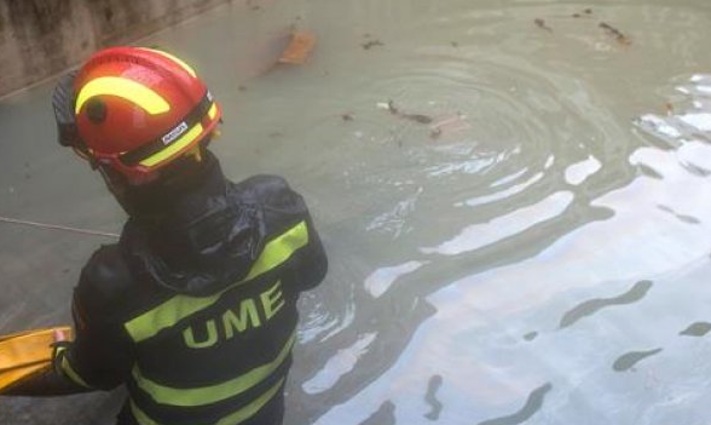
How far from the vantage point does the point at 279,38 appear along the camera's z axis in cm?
756

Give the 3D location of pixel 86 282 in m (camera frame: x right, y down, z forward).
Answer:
(-0.71, 0.18, 2.08)

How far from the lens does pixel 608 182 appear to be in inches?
220

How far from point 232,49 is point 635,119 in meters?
3.44

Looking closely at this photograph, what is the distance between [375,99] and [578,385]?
316cm

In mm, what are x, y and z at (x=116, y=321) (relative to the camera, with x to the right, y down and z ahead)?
(-624, 284, 2068)

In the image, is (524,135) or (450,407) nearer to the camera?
(450,407)

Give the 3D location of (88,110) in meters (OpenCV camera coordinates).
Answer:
(-0.67, -0.26, 2.00)

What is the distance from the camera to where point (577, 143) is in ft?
19.8

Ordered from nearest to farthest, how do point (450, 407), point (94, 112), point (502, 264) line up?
point (94, 112) → point (450, 407) → point (502, 264)

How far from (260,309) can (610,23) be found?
21.3 ft

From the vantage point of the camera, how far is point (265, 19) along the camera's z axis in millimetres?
7965

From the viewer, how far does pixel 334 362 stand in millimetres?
4074

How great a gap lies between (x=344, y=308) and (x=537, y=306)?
3.45 ft

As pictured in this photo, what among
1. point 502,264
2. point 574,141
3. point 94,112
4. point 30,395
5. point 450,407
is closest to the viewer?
point 94,112

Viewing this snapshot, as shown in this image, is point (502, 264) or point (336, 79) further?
point (336, 79)

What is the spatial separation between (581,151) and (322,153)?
182 cm

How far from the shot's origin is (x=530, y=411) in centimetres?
388

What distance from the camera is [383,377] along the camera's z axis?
158 inches

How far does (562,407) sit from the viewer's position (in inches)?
154

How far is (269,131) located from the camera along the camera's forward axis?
603 centimetres

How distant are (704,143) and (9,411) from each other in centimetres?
497

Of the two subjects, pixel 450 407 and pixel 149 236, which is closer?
pixel 149 236
